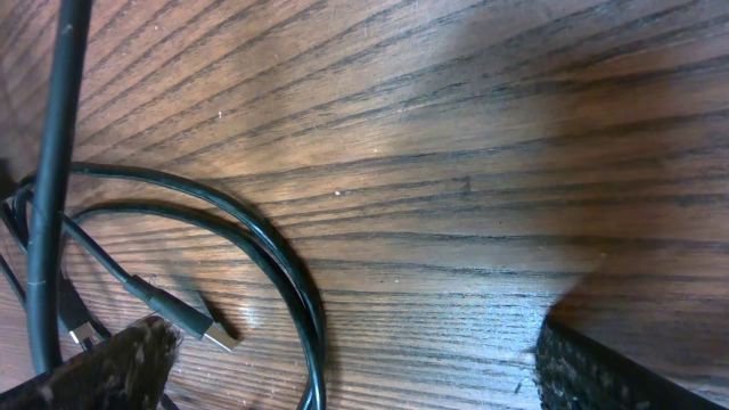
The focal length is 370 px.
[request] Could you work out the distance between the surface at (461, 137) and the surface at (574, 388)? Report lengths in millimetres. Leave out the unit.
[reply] 62
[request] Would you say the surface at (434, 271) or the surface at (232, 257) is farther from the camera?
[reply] surface at (232, 257)
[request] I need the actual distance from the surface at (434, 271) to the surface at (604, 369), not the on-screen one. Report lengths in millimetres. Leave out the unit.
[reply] 44
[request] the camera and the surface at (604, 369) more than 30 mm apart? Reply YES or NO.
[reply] YES
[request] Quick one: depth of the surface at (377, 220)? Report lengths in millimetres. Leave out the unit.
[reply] 106
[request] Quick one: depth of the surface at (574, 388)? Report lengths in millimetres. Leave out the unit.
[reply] 81
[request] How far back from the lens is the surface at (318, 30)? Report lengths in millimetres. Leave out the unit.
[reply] 95
